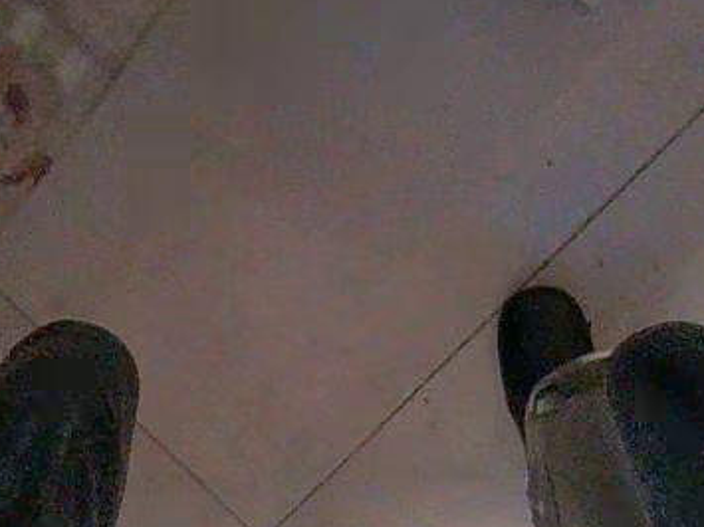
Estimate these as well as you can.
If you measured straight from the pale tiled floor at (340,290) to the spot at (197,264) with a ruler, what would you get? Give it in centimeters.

Roughly 11.8 cm in a straight line.

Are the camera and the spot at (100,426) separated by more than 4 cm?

Yes

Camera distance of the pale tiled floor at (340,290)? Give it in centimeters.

Somewhere near 63.1 cm.

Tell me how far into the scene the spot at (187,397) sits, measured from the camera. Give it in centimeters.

The spot at (187,397) sits about 65.8 cm away.

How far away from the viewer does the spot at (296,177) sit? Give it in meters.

0.632 m from the camera.

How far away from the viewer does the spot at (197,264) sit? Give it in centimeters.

Its depth is about 65.1 cm.

